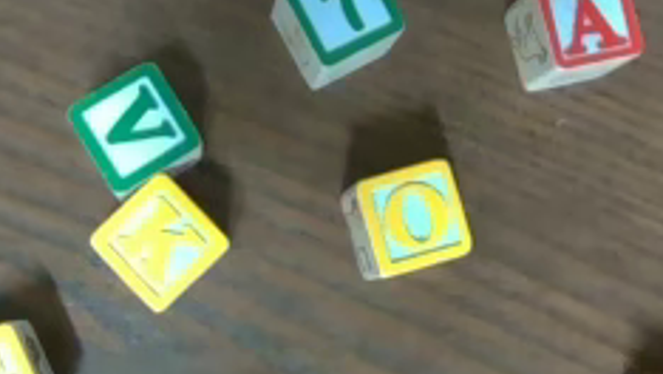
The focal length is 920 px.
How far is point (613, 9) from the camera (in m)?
0.285
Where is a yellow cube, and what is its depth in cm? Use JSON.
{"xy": [157, 239], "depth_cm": 26.9}
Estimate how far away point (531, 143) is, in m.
0.311
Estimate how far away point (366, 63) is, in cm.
30.9
